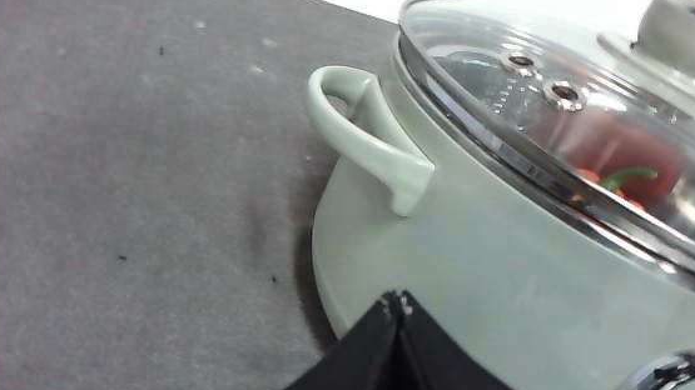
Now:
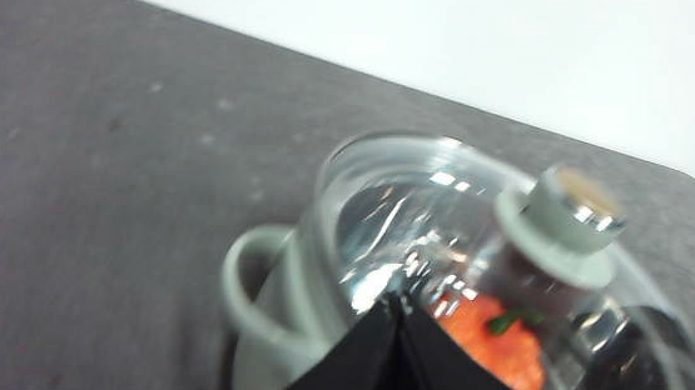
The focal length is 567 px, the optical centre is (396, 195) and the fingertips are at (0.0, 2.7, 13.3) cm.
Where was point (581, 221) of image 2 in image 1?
out of view
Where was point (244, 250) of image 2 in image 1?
[325, 82]
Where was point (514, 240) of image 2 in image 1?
[629, 68]
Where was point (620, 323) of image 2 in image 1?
out of view
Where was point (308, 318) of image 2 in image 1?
[411, 142]
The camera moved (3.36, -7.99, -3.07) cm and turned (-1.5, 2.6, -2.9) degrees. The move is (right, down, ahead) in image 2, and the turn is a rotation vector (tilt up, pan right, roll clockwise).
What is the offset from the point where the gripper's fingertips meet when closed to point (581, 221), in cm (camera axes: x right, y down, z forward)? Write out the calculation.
Match in image 1: out of view, so can't triangulate
Depth ~ 26.5 cm
Right of the camera = (x - centre x) * depth / focal length = (581 - 396) * 26.5 / 567 = 8.6 cm
Down from the camera = (y - centre y) * depth / focal length = (221 - 195) * 26.5 / 567 = 1.2 cm
Offset = (right, down, depth) - fingertips = (8.6, 1.2, 26.5) - (0.0, 2.7, 13.3) = (8.6, -1.5, 13.2) cm
If I closed now, would that point be between the fingertips? no
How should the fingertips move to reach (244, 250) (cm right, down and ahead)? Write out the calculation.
Match in image 1: (325, 82)
Lens distortion: small
Corrected for the turn = (325, 82) rotated by (1.5, -2.6, 2.9) degrees = (305, 62)
Disparity in y = 62 - 250 = -188 px
Pixels from centre = 62 - 195 = -133 px
Depth = (focal length * move down - pixels from centre * move ahead) / disparity = (567 * (-7.99) - (-133) * (-3.07)) / (-188) = (-4530.33 - 408.31) / (-188) = -4938.64 / (-188) = 26.3 cm
Right of the camera = (x - centre x) * depth / focal length = (244 - 396) * 26.3 / 567 = -7.1 cm
Down from the camera = (y - centre y) * depth / focal length = (250 - 195) * 26.3 / 567 = 2.6 cm
Offset = (right, down, depth) - fingertips = (-7.1, 2.6, 26.3) - (0.0, 2.7, 13.3) = (-7.1, -0.1, 13.0) cm
If I closed now, would that point be between the fingertips? no
